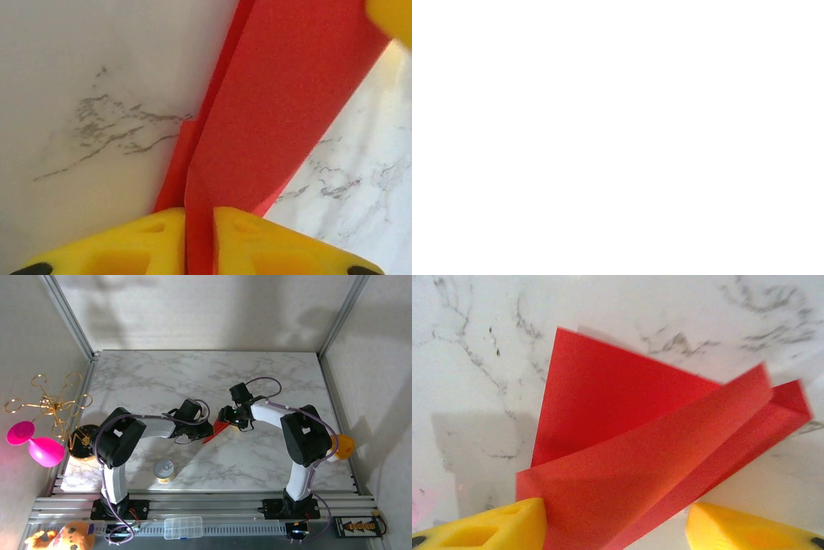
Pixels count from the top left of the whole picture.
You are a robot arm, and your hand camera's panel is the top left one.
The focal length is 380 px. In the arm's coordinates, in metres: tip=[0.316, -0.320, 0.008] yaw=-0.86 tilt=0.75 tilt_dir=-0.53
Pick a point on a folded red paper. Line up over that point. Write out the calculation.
Folded red paper: at (294, 90)
Where the gripper would land: (199, 225)
Offset right in the image: about 0.021 m
Offset up in the image: about 0.033 m
Image right, in the arm's axes = (cos(yaw), sin(yaw)) = (cos(-0.86), sin(-0.86)) = (0.652, -0.758)
Image up, in the arm's axes = (-sin(yaw), cos(yaw)) = (0.758, 0.652)
Move = offset right * image right + offset up * image up = 0.021 * (0.652, -0.758) + 0.033 * (0.758, 0.652) = (0.039, 0.006) m
Target = tip + move = (0.316, -0.320) + (0.039, 0.006) = (0.355, -0.314) m
Distance to move = sqrt(0.039^2 + 0.006^2) = 0.039 m
Lined up to begin with (within 0.02 m)? 0.039 >= 0.02, so no
